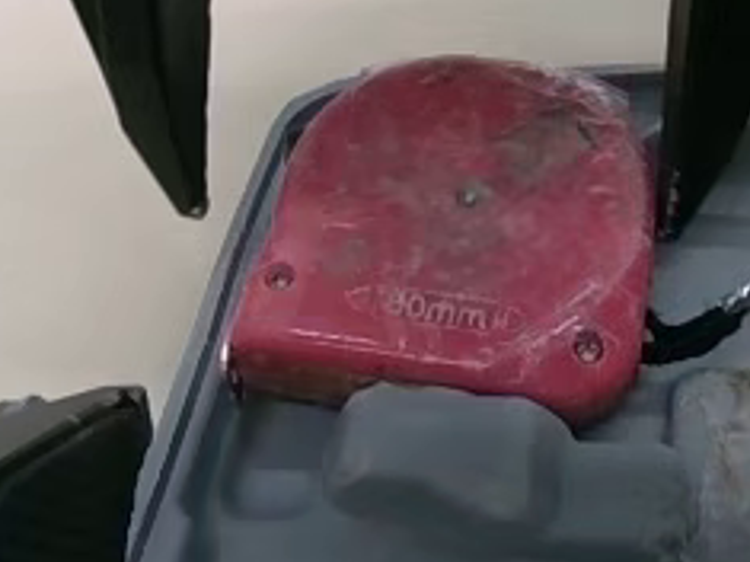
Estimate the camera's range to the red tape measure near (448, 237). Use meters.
0.188 meters
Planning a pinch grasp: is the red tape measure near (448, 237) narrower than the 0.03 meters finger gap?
nope
